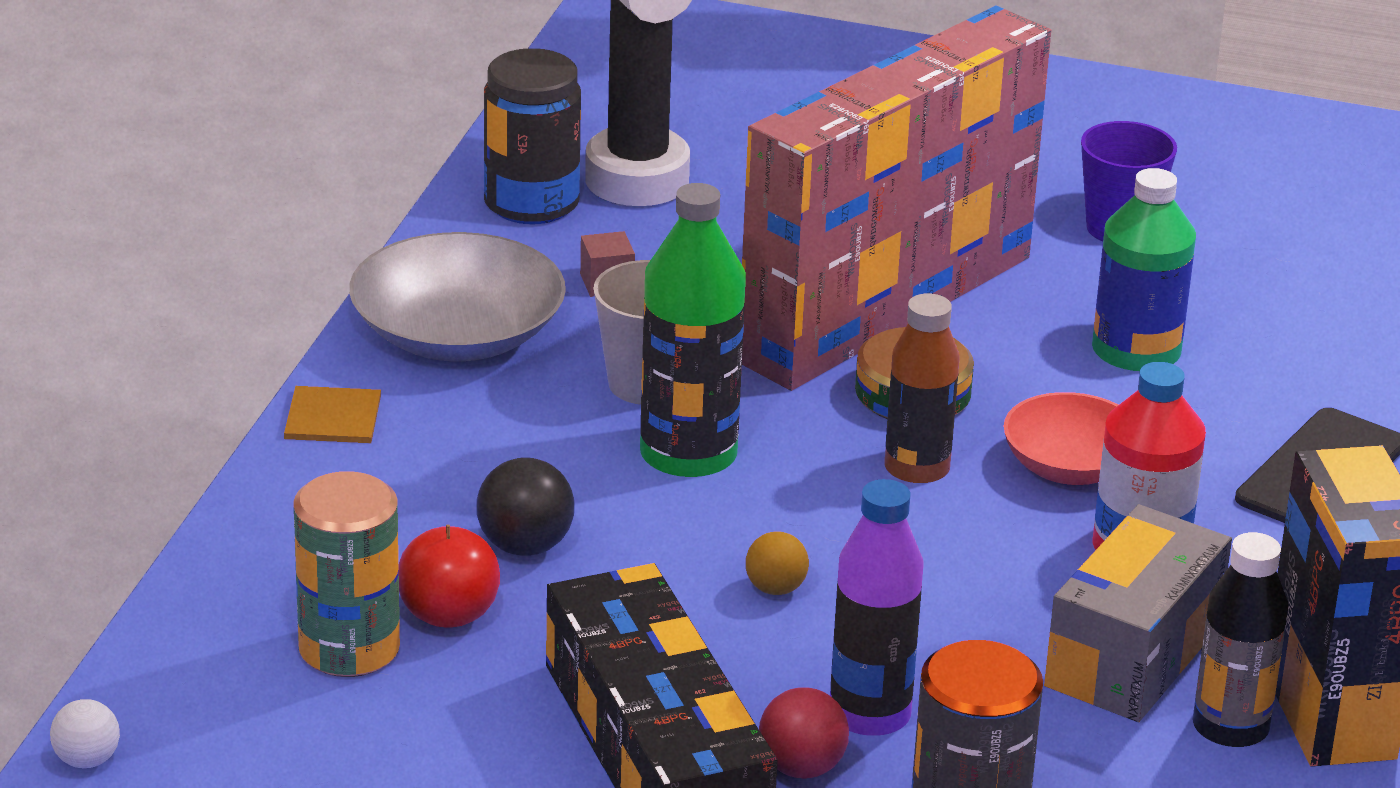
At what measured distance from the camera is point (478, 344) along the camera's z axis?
8.533ft

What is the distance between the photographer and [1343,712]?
7.434 ft

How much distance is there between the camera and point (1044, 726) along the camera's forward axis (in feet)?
7.589

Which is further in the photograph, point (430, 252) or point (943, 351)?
point (430, 252)

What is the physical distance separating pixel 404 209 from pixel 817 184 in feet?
6.327

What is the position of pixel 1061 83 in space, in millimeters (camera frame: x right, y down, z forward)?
(306, -263, 3049)

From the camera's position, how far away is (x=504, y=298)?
271.3 centimetres

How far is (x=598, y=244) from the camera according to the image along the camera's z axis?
8.969ft

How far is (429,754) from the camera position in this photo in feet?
7.444

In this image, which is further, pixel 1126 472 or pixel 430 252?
pixel 430 252

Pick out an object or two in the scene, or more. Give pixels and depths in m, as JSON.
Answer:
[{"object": "block", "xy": [602, 255], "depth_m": 2.721}, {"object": "box", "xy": [649, 686], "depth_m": 2.225}]

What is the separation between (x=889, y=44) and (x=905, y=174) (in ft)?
1.608

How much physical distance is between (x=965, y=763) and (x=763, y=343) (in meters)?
0.544

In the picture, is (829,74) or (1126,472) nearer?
(1126,472)

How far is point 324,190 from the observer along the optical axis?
4458 mm

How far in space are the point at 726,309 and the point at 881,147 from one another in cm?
20.4

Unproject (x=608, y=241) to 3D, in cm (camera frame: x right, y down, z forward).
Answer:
(-7.0, -11.6, 273.8)

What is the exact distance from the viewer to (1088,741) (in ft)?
7.551
